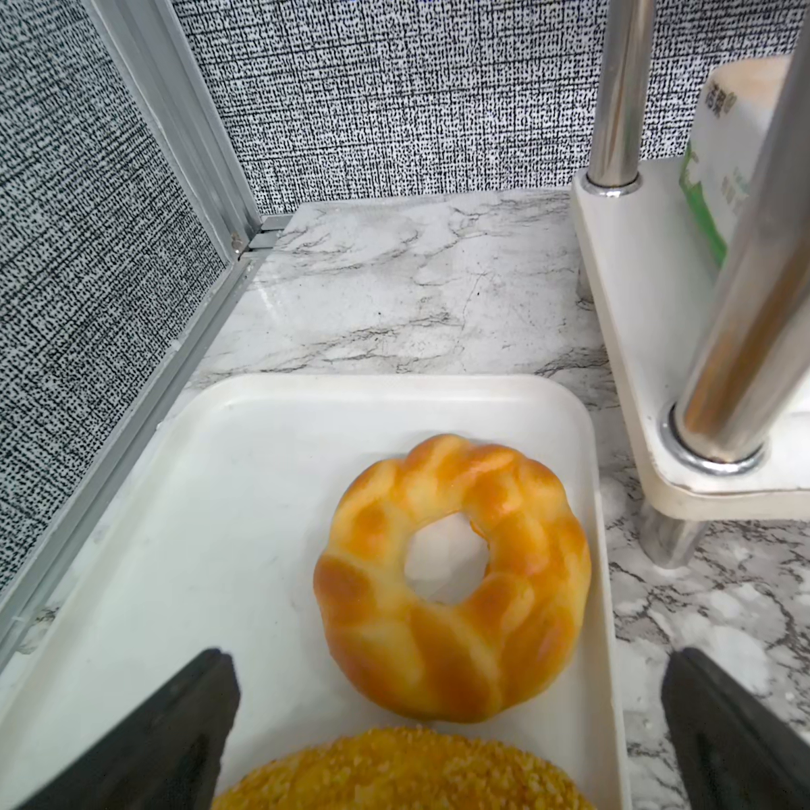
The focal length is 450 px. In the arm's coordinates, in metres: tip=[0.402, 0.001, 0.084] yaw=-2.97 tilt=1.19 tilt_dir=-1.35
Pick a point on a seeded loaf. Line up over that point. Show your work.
Seeded loaf: at (401, 771)
Spot straight below the gripper: (460, 719)
Gap right in the picture ≈ -0.015 m
Gap up in the picture ≈ -0.014 m
Picture right, in the arm's axes = (cos(yaw), sin(yaw)) = (cos(-2.97), sin(-2.97)) = (-0.985, -0.171)
Picture up, in the arm's axes = (-sin(yaw), cos(yaw)) = (0.171, -0.985)
Move = gap right × picture right + gap up × picture up = -0.015 × (-0.985, -0.171) + (-0.014) × (0.171, -0.985) = (0.012, 0.016) m
New position = tip + move = (0.402, 0.001) + (0.012, 0.016) = (0.414, 0.017) m
Distance to move = √(0.012² + 0.016²) = 0.02000 m
Lined up before the move (within 0.02 m)? 0.02000 ≥ 0.02, so no
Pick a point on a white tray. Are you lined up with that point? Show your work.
White tray: at (226, 491)
Spot straight below the gripper: (460, 719)
Gap right in the picture ≈ -0.116 m
Gap up in the picture ≈ 0.096 m
Picture right, in the arm's axes = (cos(yaw), sin(yaw)) = (cos(-2.97), sin(-2.97)) = (-0.985, -0.171)
Picture up, in the arm's axes = (-sin(yaw), cos(yaw)) = (0.171, -0.985)
Move = gap right × picture right + gap up × picture up = -0.116 × (-0.985, -0.171) + 0.096 × (0.171, -0.985) = (0.131, -0.075) m
New position = tip + move = (0.402, 0.001) + (0.131, -0.075) = (0.533, -0.074) m
Distance to move = √(0.131² + (-0.075)²) = 0.151 m
Lined up (within 0.02 m)? 0.151 ≥ 0.02, so no
